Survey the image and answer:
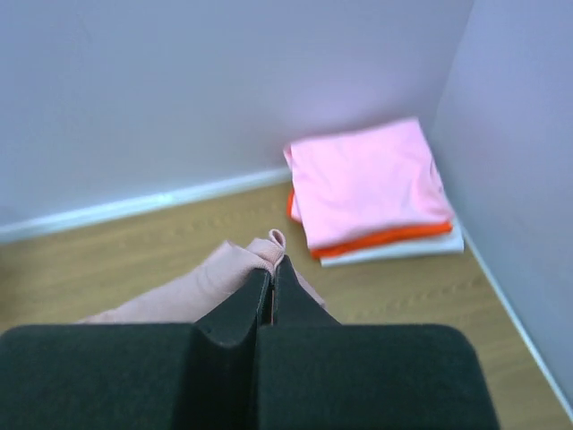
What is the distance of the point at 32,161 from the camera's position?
0.574 metres

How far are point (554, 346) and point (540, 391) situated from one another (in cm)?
7.0

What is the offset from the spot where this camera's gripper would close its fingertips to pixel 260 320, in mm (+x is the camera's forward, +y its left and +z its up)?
(-64, 1, -5)

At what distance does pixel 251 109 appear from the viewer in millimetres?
582

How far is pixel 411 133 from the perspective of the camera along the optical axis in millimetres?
610

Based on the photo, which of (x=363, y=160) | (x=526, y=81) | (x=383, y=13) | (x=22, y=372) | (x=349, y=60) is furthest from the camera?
(x=363, y=160)

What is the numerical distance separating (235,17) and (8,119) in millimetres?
361

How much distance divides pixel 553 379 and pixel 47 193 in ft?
2.859

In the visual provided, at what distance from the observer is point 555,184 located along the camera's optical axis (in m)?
0.440

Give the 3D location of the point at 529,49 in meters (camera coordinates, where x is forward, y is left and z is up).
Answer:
(0.435, -0.301, 0.209)

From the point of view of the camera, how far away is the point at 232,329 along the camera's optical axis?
7.6 cm

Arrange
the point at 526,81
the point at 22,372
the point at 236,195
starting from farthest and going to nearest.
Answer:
the point at 236,195 > the point at 526,81 > the point at 22,372

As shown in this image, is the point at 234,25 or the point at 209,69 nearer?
the point at 234,25

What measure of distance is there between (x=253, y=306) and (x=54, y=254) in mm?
698

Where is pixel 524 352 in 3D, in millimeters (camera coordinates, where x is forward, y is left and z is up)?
(494, -335, -193)

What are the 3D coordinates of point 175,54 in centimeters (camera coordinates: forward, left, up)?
(47.8, 15.6, 22.3)

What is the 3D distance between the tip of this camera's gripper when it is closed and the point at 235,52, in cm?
43.4

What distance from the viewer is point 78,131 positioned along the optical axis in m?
0.546

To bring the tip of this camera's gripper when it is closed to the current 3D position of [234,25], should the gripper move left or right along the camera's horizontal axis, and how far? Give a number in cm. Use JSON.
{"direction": "left", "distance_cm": 6.7}

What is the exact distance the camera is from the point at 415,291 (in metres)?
0.555

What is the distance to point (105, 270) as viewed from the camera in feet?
2.021

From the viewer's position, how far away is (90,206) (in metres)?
0.687

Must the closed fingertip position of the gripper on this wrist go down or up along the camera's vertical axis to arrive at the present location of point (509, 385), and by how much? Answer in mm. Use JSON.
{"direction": "down", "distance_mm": 210}

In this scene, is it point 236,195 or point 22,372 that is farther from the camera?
point 236,195

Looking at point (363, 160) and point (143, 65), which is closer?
point (143, 65)

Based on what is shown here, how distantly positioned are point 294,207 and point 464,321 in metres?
0.316

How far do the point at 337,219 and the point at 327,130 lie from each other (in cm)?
19.6
